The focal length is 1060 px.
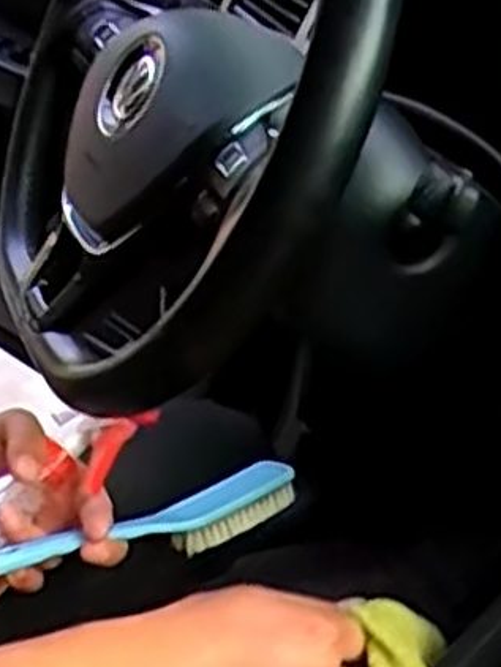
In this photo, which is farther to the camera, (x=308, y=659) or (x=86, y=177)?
(x=86, y=177)

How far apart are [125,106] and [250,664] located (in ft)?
1.04

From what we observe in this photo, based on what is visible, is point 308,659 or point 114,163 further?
point 114,163

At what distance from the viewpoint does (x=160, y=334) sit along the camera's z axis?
1.700ft

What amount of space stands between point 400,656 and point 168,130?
298 millimetres

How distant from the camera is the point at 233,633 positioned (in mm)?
512

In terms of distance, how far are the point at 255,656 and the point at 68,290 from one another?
25.6cm

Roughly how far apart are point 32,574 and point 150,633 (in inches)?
6.28

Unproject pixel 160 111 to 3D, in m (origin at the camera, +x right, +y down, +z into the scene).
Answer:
(-0.050, -0.120, 0.586)

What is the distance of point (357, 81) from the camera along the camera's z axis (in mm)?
469

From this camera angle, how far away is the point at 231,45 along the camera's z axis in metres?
0.56

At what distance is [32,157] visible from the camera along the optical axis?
30.11 inches

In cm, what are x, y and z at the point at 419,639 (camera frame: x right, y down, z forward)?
(8.8, 16.0, 55.1)

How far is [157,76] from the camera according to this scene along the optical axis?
0.60m

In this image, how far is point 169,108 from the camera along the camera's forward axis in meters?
0.58

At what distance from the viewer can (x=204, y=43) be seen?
1.886ft

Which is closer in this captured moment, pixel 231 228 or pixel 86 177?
pixel 231 228

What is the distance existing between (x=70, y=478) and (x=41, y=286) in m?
0.13

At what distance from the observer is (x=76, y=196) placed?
0.63 m

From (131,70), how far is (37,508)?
277mm

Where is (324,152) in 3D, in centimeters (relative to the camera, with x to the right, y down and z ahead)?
(3.1, -7.8, 47.2)
